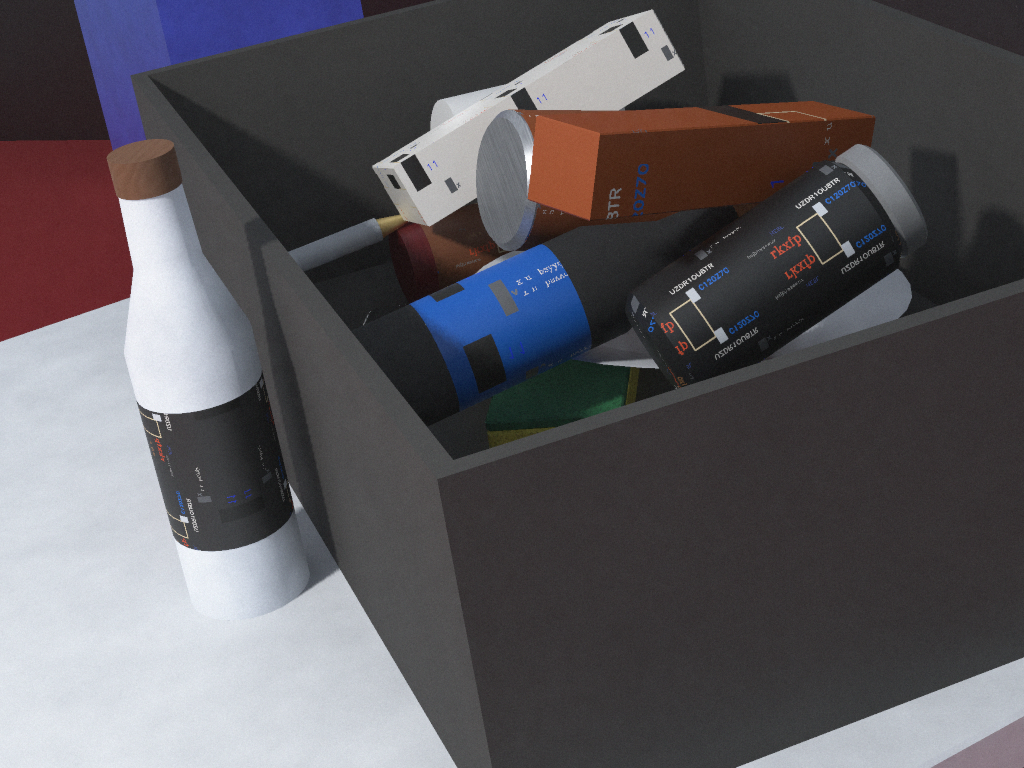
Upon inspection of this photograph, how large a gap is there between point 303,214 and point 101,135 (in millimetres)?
3550

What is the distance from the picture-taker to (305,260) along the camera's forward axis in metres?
1.118

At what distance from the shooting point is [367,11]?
13.596 ft

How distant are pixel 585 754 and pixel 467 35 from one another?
62.9cm

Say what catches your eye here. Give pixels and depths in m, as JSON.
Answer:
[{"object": "jar", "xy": [777, 268], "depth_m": 0.851}, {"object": "bottle", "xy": [527, 311], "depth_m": 0.888}]

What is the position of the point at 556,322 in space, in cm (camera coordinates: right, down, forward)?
(2.2, -3.1, 89.2)

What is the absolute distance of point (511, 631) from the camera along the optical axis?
0.655 metres

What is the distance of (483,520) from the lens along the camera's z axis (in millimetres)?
632

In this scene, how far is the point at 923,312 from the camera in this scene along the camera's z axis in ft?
2.224

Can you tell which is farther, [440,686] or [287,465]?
[287,465]

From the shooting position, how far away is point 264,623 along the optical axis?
2.836 ft

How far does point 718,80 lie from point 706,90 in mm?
24

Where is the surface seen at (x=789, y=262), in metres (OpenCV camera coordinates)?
(0.132, -0.058, 0.851)

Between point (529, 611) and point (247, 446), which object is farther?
point (247, 446)

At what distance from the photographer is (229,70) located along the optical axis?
45.01 inches

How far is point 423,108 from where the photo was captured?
47.27 inches

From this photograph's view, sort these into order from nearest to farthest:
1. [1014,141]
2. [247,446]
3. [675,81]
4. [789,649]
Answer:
[789,649] → [247,446] → [1014,141] → [675,81]

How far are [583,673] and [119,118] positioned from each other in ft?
8.422
